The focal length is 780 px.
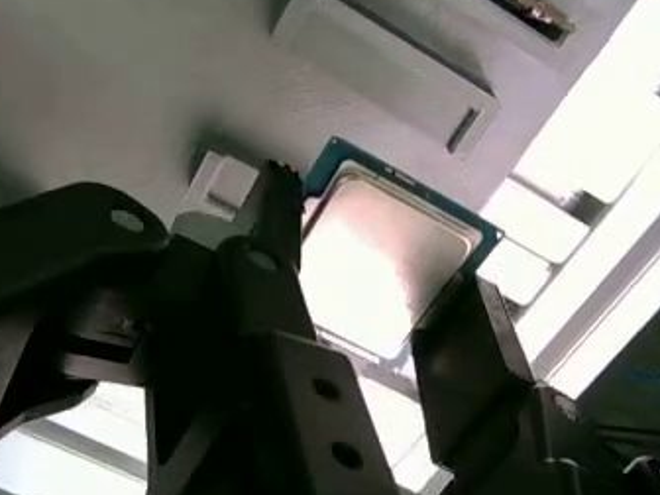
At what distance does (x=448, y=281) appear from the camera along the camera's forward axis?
153 mm

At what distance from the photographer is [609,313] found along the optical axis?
0.805 ft

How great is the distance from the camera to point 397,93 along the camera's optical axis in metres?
0.20

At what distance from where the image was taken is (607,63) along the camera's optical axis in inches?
8.34

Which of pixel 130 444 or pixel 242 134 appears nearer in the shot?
pixel 242 134

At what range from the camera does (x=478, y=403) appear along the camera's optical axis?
0.13 meters

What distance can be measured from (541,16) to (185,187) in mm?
103

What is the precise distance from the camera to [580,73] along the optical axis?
206 millimetres

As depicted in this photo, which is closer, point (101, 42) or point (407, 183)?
point (407, 183)

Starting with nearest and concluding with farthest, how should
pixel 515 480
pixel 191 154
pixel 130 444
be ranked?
pixel 515 480 < pixel 191 154 < pixel 130 444

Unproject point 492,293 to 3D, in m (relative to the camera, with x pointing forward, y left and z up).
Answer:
(0.152, -0.031, -0.009)

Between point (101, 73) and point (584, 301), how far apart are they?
0.16 m

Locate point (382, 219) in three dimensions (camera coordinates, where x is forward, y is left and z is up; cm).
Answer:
(14.7, -1.0, 0.5)

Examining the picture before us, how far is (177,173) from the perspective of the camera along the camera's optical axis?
21.7cm

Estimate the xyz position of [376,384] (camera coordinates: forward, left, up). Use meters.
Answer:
(0.258, -0.015, -0.046)

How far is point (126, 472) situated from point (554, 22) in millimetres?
206

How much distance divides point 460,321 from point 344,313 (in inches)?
0.95

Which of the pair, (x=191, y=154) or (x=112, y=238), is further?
(x=191, y=154)

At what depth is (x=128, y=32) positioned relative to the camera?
0.20 metres

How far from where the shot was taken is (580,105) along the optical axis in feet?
0.71

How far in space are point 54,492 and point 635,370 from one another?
3.891ft

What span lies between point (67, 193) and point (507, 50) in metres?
0.13

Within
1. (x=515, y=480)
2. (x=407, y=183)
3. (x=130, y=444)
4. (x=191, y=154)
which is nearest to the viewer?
(x=515, y=480)
